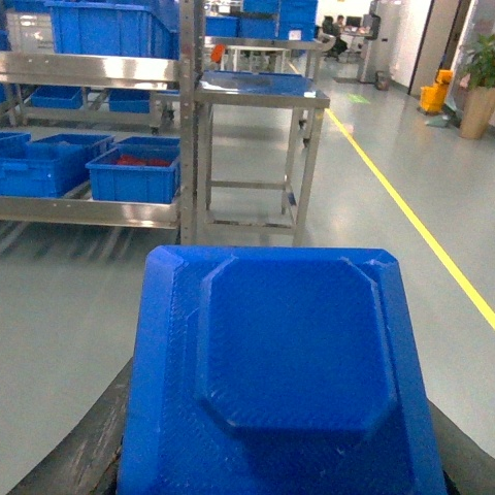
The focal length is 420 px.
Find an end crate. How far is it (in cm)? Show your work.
Pixel: (134, 173)
Opposite edges: (89, 172), (178, 176)
Size in the image = √((178 − 89)² + (176 − 172)²) = 89 px
Real size ≈ 35.7 cm
Distance from the camera = focal length × real size / size in the image = 420 × 35.7 / 89 = 168.5 cm
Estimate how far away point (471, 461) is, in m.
0.065
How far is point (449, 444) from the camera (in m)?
0.066
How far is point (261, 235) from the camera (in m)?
2.333
